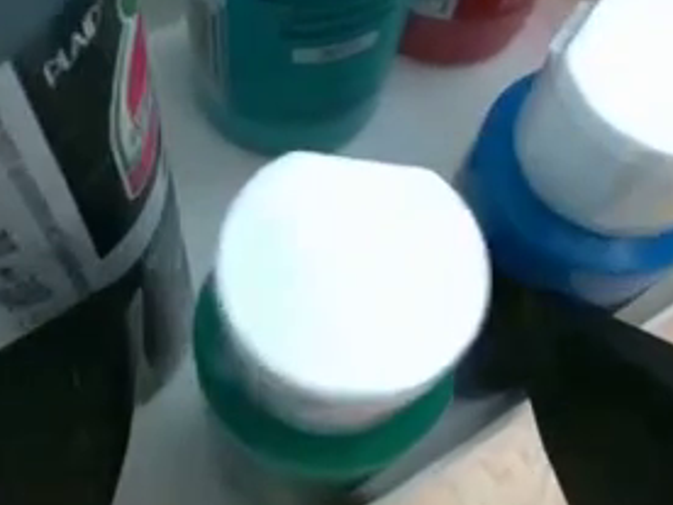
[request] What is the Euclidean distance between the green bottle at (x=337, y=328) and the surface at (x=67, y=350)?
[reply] 2.9 cm
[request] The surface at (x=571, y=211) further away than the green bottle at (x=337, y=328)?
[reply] Yes
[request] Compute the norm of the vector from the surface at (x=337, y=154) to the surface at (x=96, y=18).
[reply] 13.0 cm
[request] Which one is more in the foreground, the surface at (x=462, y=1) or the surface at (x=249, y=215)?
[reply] The surface at (x=249, y=215)
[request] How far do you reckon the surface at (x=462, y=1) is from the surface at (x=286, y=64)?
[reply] 5.3 cm
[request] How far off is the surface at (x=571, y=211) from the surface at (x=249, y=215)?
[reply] 5.0 cm
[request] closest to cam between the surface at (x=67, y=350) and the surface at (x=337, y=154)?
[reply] The surface at (x=67, y=350)
